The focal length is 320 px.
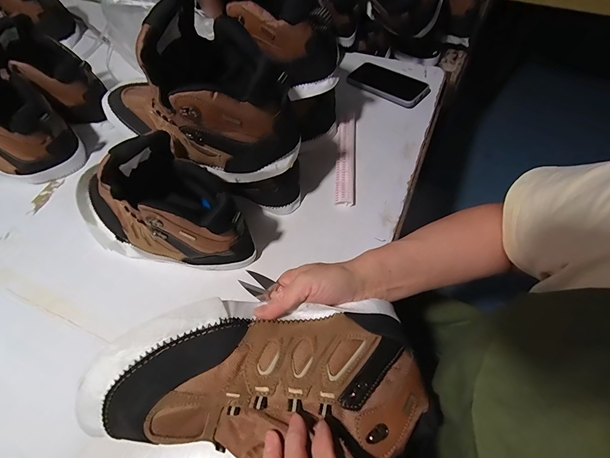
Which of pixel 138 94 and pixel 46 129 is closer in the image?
pixel 138 94

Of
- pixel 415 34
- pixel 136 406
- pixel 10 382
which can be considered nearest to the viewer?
pixel 136 406

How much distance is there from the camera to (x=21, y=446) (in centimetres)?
35.3

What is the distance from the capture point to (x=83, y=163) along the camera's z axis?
578mm

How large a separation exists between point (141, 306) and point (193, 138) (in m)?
0.236

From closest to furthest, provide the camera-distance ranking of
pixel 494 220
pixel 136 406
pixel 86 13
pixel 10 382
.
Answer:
1. pixel 136 406
2. pixel 494 220
3. pixel 10 382
4. pixel 86 13

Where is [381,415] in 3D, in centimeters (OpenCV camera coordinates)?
(6.2, 15.1, 25.7)

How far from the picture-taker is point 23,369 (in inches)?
15.46

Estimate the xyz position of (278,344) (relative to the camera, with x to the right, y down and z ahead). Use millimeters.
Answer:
(-23, 98, 268)

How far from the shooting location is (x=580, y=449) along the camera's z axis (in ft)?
0.535

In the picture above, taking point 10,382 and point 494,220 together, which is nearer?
point 494,220

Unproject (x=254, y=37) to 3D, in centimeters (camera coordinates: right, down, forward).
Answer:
(-6.7, -25.3, 41.8)

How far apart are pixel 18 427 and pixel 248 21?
559mm

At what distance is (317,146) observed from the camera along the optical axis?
0.562 metres

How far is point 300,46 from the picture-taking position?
425 mm

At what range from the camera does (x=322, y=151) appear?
1.837 ft

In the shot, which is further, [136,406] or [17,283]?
[17,283]

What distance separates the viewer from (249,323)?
28.0 cm

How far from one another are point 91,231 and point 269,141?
1.021ft

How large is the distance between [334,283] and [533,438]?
0.550 feet

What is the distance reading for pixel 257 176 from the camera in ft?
1.361

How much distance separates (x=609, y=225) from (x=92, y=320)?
547 mm

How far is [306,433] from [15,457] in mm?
354
